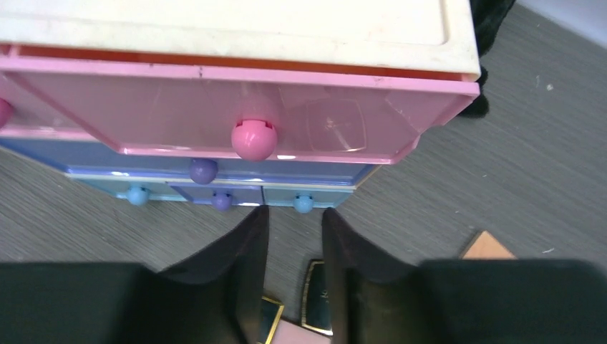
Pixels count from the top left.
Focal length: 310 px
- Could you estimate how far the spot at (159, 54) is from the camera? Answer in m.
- 0.094m
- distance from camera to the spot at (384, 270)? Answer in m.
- 0.073m
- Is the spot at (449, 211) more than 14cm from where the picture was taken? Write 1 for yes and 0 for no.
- 1
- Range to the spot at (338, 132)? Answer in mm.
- 135mm
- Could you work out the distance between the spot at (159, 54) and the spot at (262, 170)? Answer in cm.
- 12.8cm
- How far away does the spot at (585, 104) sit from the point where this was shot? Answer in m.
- 0.392m
